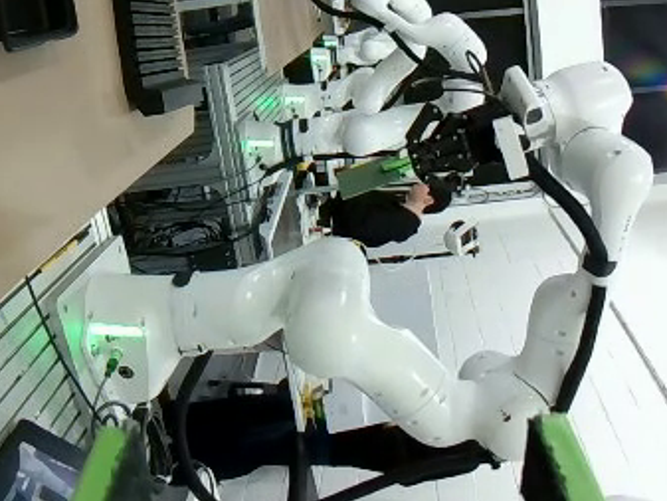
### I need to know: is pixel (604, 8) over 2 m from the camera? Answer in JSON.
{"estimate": true}

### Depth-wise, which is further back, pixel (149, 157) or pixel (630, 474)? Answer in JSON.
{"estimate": "pixel (630, 474)"}

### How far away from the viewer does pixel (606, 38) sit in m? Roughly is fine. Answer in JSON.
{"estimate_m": 4.8}

